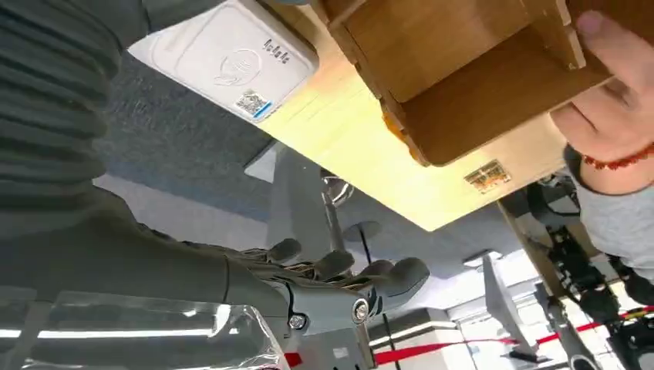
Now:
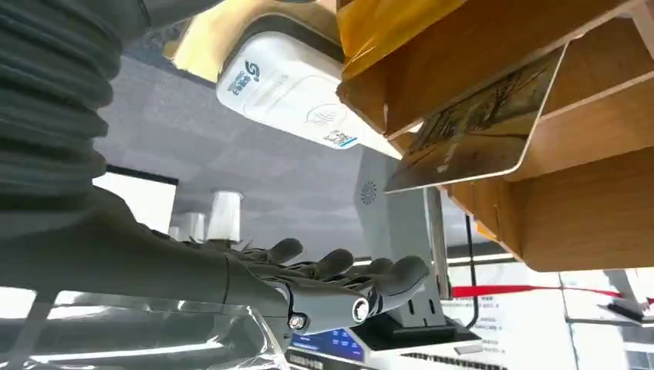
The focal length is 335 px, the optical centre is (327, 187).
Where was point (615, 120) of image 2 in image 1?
[474, 31]
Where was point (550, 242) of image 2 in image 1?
[454, 146]
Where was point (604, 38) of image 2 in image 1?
out of view
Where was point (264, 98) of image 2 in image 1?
[178, 38]
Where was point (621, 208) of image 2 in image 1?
[496, 100]
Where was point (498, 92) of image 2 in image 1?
out of view
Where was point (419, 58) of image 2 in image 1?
out of view
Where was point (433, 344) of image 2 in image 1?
out of view
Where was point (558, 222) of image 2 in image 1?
[456, 129]
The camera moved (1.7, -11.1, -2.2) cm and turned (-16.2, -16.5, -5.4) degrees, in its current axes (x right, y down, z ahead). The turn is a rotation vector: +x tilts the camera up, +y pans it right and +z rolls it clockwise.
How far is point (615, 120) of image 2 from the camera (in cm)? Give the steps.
In image 1: (474, 31)
Lens distortion: small
Corrected for the turn = (474, 31) rotated by (16.2, 16.5, 5.4) degrees = (696, -138)
Parallax in y = -138 - 120 = -258 px
Pixels from centre = -138 - 187 = -325 px
Depth = (focal length * move down - pixels from centre * move ahead) / parallax = (335 * (-11.1) - (-325) * (-2.2)) / (-258) = (-3718.5 - 715) / (-258) = -4433.5 / (-258) = 17.2 cm
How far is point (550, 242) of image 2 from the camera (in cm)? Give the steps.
In image 1: (454, 146)
Lens distortion: small
Corrected for the turn = (454, 146) rotated by (16.2, 16.5, 5.4) degrees = (610, 47)
Parallax in y = 47 - 242 = -195 px
Pixels from centre = 47 - 187 = -140 px
Depth = (focal length * move down - pixels from centre * move ahead) / parallax = (335 * (-11.1) - (-140) * (-2.2)) / (-195) = (-3718.5 - 308) / (-195) = -4026.5 / (-195) = 20.6 cm
